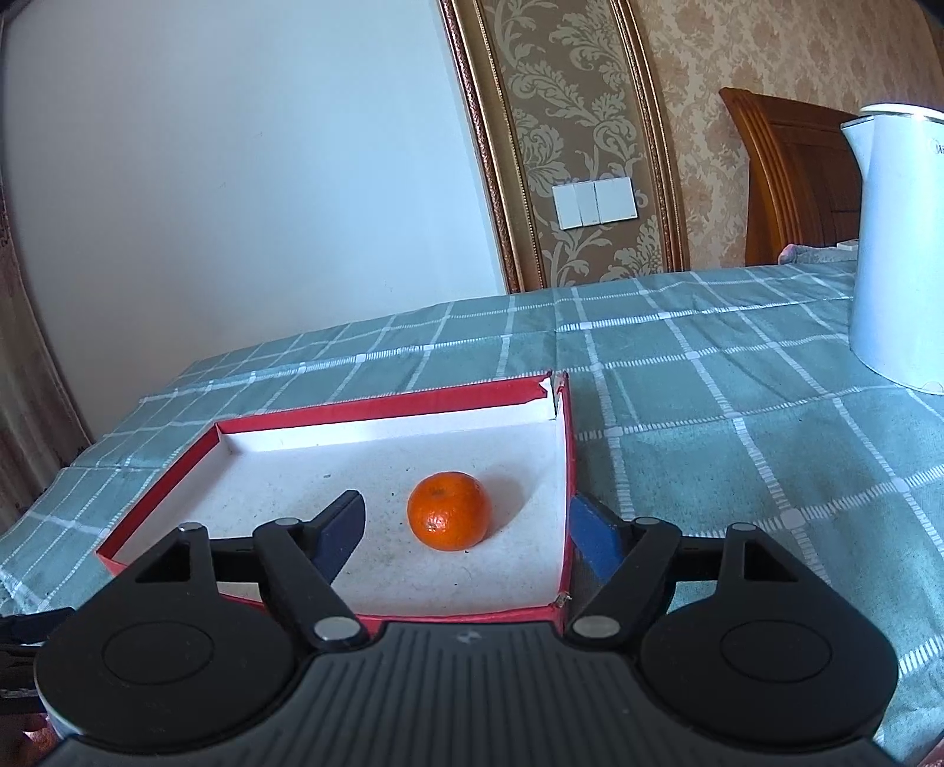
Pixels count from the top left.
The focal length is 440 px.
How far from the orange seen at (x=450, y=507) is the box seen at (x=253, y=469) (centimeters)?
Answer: about 21.9 cm
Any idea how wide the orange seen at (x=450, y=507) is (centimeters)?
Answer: about 4.4 cm
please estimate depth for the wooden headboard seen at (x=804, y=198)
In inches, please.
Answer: about 29.7 in
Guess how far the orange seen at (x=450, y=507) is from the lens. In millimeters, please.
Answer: about 216 mm
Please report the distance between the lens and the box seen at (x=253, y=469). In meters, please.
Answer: about 0.346 m
